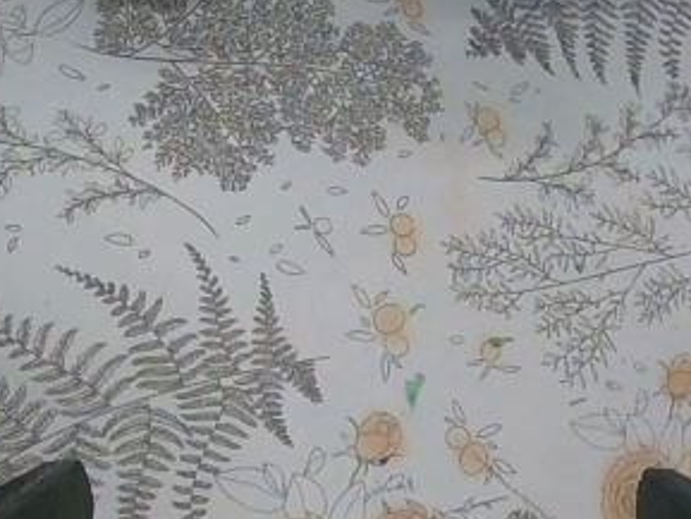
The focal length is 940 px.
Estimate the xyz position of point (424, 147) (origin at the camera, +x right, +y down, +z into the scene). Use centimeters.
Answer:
(3.1, -4.3, 37.0)

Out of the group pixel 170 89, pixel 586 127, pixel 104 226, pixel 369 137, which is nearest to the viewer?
pixel 104 226

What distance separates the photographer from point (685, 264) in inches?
15.78

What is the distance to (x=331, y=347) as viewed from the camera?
0.34 metres

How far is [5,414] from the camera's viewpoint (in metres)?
0.29

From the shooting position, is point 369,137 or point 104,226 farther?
point 369,137

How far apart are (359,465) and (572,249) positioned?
12.8cm

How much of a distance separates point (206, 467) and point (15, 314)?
0.08m

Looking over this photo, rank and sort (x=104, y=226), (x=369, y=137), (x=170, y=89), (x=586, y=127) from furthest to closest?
(x=586, y=127)
(x=369, y=137)
(x=170, y=89)
(x=104, y=226)

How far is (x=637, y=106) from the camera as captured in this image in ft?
1.35

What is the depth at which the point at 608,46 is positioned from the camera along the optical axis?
1.360 feet

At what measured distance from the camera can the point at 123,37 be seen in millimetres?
339

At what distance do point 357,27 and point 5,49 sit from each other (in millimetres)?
129

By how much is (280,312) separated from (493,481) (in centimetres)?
10.2

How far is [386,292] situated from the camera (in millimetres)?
349

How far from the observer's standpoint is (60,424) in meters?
0.30

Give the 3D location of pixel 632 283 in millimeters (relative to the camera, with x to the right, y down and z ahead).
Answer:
(120, 10, 389)

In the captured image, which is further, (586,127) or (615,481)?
(586,127)

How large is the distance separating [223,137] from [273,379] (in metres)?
0.09

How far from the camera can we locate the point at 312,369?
1.089ft

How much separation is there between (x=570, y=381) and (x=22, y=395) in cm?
20.4

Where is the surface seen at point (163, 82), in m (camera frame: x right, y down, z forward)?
(-0.063, -0.061, 0.340)

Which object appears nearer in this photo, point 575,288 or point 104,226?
point 104,226
